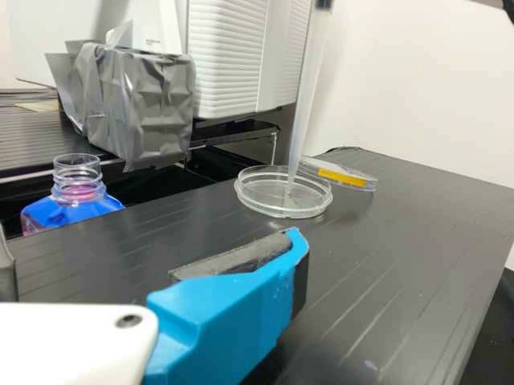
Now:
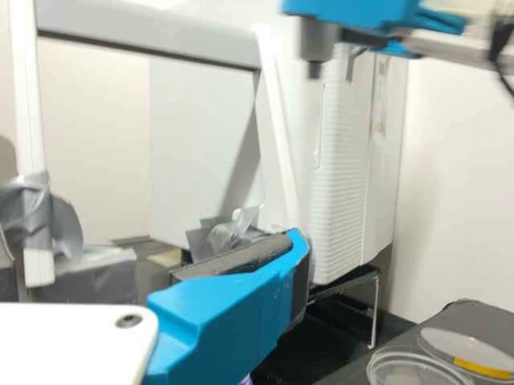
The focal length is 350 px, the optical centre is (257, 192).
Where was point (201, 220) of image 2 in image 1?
[67, 43]
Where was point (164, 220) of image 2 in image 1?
[28, 54]
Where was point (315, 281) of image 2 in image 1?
[200, 115]
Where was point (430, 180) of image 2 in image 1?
[338, 31]
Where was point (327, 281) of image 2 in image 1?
[214, 115]
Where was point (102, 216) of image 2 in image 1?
out of view
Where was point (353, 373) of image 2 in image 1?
[223, 188]
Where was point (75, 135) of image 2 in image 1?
out of view
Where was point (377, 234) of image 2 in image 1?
[277, 84]
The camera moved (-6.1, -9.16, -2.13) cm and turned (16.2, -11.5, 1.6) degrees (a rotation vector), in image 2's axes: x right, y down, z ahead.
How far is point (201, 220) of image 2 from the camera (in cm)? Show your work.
In image 1: (67, 43)
Lens distortion: small
Corrected for the turn = (67, 43) rotated by (-16.2, 11.5, -1.6) degrees = (158, 161)
Parallax in y = 161 - 220 = -59 px
Pixels from centre = 161 - 192 = -31 px
Depth = (focal length · move down - pixels from centre · move ahead) / parallax = (350 · (-9.16) - (-31) · (-2.13)) / (-59) = (-3206 - 66.03) / (-59) = -3272.03 / (-59) = 55.5 cm
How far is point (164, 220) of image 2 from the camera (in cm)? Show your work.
In image 1: (28, 54)
Lens distortion: small
Corrected for the turn = (28, 54) rotated by (-16.2, 11.5, -1.6) degrees = (126, 172)
Parallax in y = 172 - 220 = -48 px
Pixels from centre = 172 - 192 = -20 px
Depth = (focal length · move down - pixels from centre · move ahead) / parallax = (350 · (-9.16) - (-20) · (-2.13)) / (-48) = (-3206 - 42.6) / (-48) = -3248.6 / (-48) = 67.7 cm
